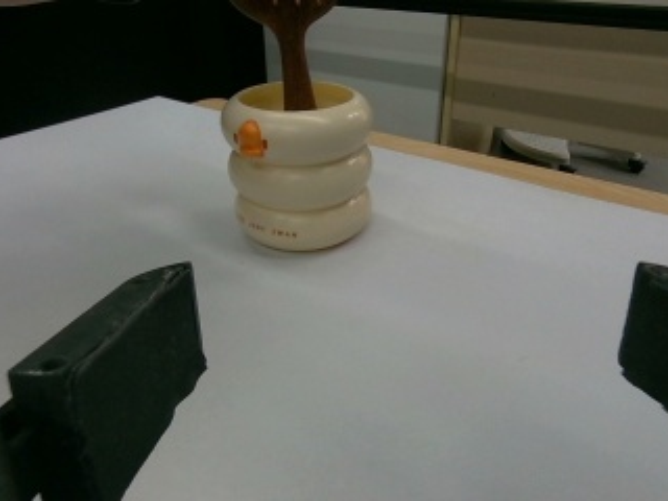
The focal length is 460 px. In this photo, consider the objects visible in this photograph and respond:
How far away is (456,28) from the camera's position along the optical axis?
136.2 centimetres

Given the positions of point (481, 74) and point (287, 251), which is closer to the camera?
point (287, 251)

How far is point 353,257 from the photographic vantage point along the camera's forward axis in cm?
32.1

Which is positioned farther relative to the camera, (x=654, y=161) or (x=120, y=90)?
(x=654, y=161)

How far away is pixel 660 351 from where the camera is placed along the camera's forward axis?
7.8cm

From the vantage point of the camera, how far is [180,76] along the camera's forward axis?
49.57 inches

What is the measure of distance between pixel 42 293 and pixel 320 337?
0.182 m

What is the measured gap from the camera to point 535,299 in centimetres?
27.4

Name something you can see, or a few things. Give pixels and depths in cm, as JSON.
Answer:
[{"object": "cup", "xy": [297, 170], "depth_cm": 29.2}, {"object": "brush handle", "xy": [297, 69], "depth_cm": 30.7}]

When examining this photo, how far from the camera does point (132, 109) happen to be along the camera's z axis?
629 millimetres

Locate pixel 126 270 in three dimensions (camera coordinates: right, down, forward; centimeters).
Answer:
(-14.0, 1.3, 31.8)

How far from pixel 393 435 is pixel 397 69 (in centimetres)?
148.7

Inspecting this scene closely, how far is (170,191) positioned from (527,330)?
32.3cm

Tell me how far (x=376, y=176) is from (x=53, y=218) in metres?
0.277

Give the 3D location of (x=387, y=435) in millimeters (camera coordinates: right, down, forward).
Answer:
(24, 83, 202)

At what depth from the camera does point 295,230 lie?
31.0 centimetres

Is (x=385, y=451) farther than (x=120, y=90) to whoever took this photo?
No

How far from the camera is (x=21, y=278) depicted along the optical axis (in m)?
0.313
